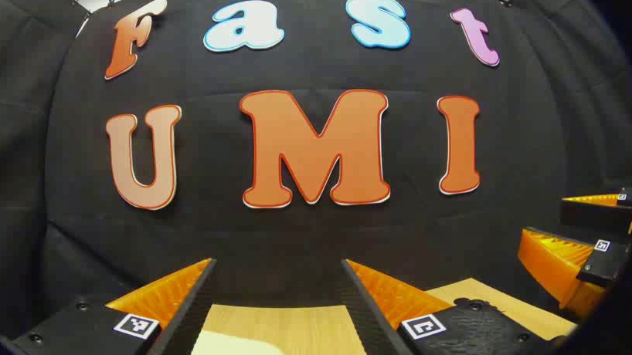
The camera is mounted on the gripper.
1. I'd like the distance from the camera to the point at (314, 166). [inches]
approximately 18.4 inches
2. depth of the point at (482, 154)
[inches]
approximately 19.8 inches
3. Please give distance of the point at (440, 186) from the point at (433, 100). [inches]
approximately 8.3 inches
